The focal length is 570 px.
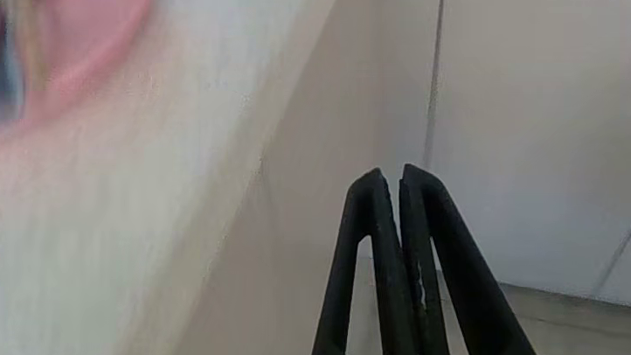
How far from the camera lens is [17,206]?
234 millimetres

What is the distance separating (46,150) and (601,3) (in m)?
0.561

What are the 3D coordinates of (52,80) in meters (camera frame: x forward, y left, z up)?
(0.273, 0.123, 0.045)

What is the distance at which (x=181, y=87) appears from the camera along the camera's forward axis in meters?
0.277

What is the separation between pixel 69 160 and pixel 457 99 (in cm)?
58.4

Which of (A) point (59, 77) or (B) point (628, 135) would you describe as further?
(B) point (628, 135)

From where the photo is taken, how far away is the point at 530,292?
109.4cm

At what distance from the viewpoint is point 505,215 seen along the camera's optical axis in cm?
88.5

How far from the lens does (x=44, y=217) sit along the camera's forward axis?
23.1 cm

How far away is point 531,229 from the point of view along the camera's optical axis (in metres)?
0.890

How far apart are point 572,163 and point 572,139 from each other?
1.93 inches

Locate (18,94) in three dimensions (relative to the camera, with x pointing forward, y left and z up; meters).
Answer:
(0.268, 0.136, 0.037)

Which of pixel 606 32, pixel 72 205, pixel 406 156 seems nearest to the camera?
pixel 72 205

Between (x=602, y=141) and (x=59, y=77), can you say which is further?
(x=602, y=141)

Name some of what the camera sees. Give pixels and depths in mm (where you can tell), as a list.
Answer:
- counter (68, 262)
- fork (2, 74): 276 mm

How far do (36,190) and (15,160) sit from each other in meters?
0.020

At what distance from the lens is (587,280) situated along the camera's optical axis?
944mm

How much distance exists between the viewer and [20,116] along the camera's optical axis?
0.262 meters
